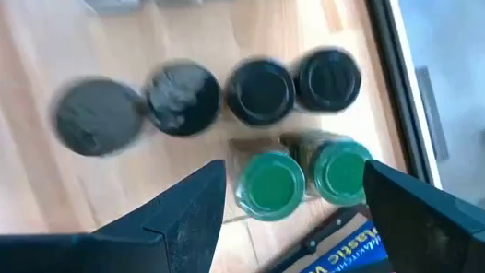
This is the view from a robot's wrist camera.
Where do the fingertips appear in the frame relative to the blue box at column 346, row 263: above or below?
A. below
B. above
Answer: B.
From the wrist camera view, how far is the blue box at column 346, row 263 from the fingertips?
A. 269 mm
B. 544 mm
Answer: A.
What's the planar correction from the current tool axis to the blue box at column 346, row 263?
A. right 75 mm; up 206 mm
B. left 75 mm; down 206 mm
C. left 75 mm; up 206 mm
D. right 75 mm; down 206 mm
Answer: D.
